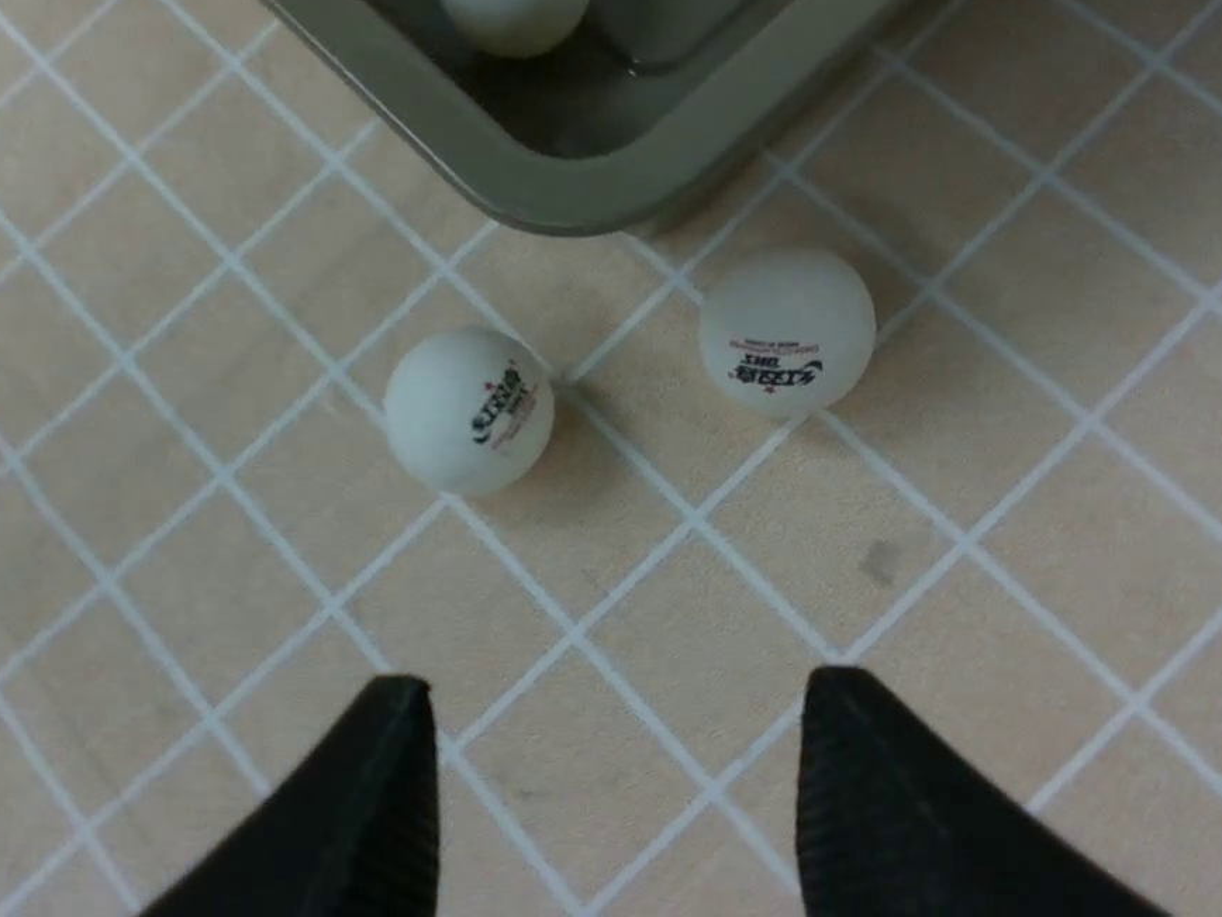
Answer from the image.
Before I pick it up, is the matte white table tennis ball at 466,404 wider than 0.06 m?
No
In this picture, how far from the camera is the matte white table tennis ball at 466,404? Give it in m. Roughly is fine.
About 0.28 m
